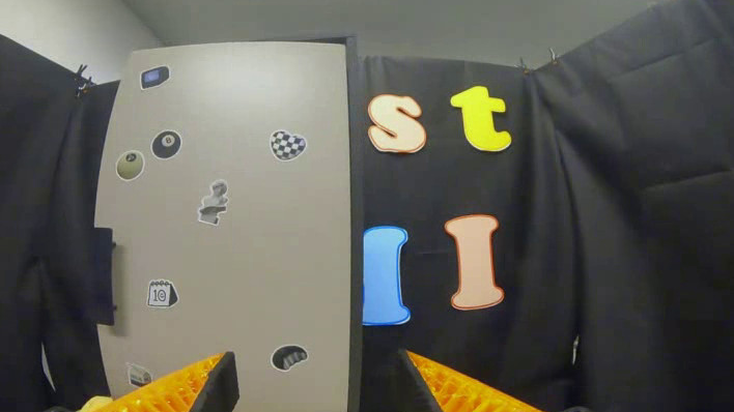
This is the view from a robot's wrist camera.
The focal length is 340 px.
What distance is the spot at pixel (515, 264) from the camera at?
About 91.5 cm from the camera.
From this vantage point, how far off is the spot at pixel (181, 319)?
It's 30.8 cm away.
Estimate depth: the spot at pixel (171, 284).
31.5 cm or so.
How much further away from here is the spot at pixel (278, 79) than the spot at pixel (182, 362)?
Approximately 7.3 cm.
In the actual world, the spot at pixel (182, 362) is how far from the spot at pixel (138, 22)?
They're about 273.1 cm apart.
Report the depth value at the spot at pixel (138, 22).
Maybe 168.6 cm.
Estimate depth: the spot at pixel (175, 21).
About 187.0 cm.
